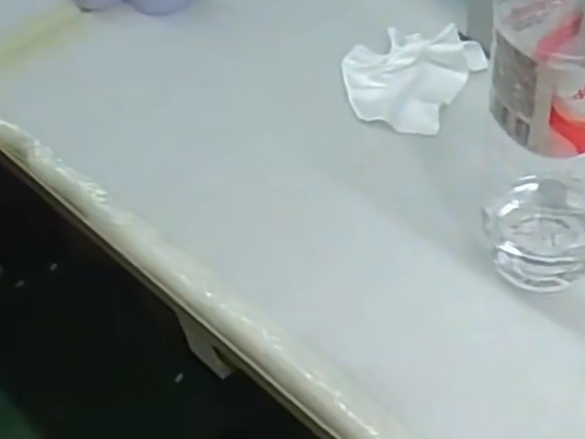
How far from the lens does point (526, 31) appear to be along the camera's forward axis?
354 millimetres

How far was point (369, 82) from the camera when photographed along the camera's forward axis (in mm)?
564

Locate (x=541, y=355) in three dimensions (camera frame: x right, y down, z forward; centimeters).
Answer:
(12.9, 7.0, 38.2)

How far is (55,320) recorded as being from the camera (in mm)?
1529

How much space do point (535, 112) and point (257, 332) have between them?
18.8 centimetres

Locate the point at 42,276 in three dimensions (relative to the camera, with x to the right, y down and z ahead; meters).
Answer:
(-0.483, 0.112, 1.551)

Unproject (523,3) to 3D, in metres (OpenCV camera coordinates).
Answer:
(0.108, -0.100, 0.352)

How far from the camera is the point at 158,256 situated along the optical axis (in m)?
0.481

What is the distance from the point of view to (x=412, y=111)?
1.748 ft

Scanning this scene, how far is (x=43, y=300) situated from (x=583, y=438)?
4.444 ft

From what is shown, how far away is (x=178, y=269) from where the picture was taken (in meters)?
0.468

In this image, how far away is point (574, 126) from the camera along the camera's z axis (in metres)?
0.317

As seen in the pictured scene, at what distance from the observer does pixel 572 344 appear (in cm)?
38.3

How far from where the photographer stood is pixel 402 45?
57.8cm
